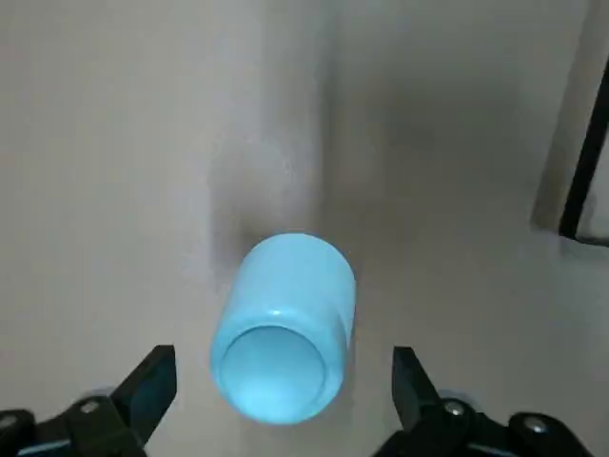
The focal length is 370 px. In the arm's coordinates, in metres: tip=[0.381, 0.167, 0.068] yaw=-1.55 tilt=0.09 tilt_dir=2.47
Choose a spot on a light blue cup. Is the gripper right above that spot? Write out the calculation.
Light blue cup: at (280, 345)
Going straight down, the gripper lands at: (286, 353)
Gap right in the image ≈ -0.001 m
Gap up in the image ≈ 0.010 m
Image right, in the arm's axes = (cos(yaw), sin(yaw)) = (cos(-1.55), sin(-1.55)) = (0.021, -1.000)
Image up, in the arm's axes = (-sin(yaw), cos(yaw)) = (1.000, 0.021)
Move = gap right · image right + gap up · image up = -0.001 · (0.021, -1.000) + 0.010 · (1.000, 0.021) = (0.010, 0.001) m
New position = tip + move = (0.381, 0.167) + (0.010, 0.001) = (0.391, 0.168) m
Length of the move = √(0.010² + 0.001²) = 0.010 m
Lined up (within 0.02 m)? 0.010 < 0.02, so yes
